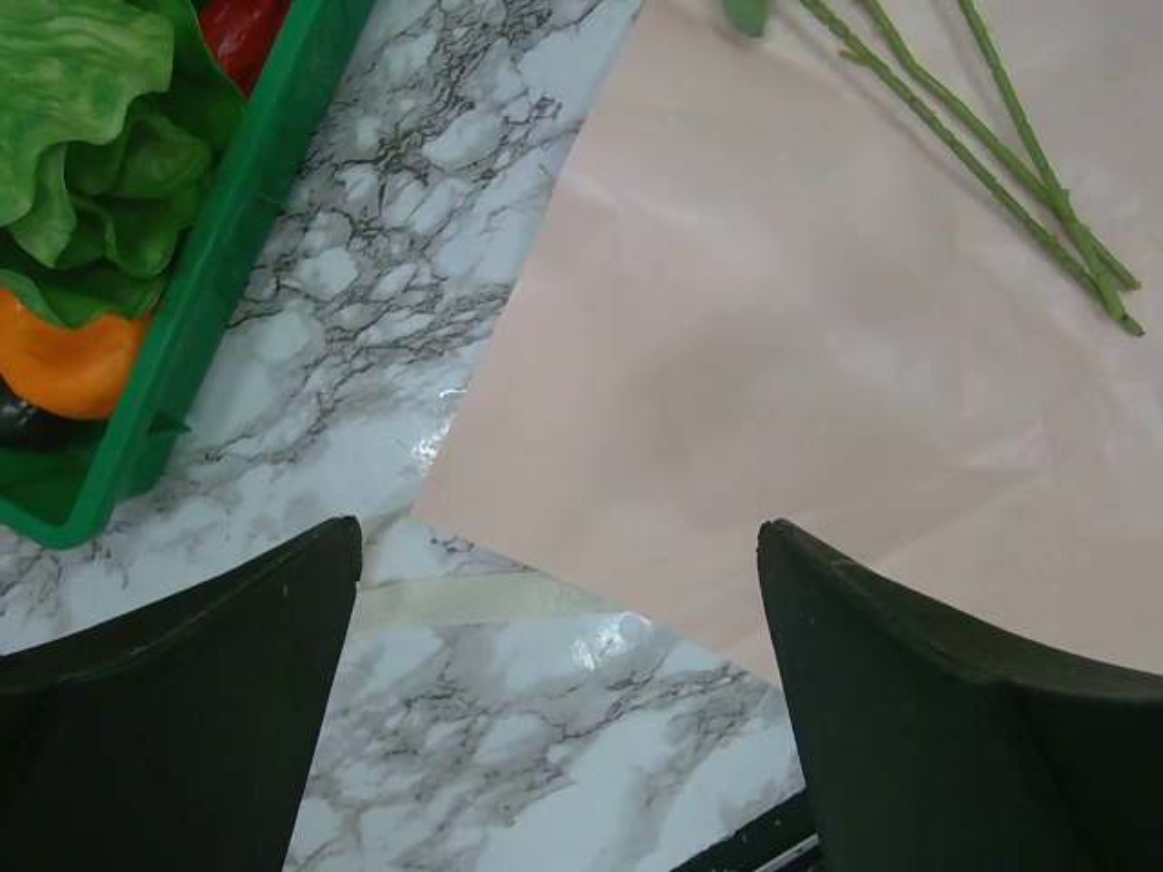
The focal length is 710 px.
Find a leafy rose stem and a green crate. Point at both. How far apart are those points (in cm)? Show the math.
Leafy rose stem: at (1040, 189), depth ≈ 31.9 cm
Green crate: at (59, 498), depth ≈ 33.9 cm
Offset across the image ≈ 48.1 cm
Depth offset = 33.9 - 31.9 = 2.0 cm
Distance = sqrt(offset across the image^2 + depth offset^2) = sqrt(48.1^2 + 2.0^2) = 48.1 cm
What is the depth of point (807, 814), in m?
0.372
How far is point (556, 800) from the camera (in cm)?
38.3
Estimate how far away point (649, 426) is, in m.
0.350
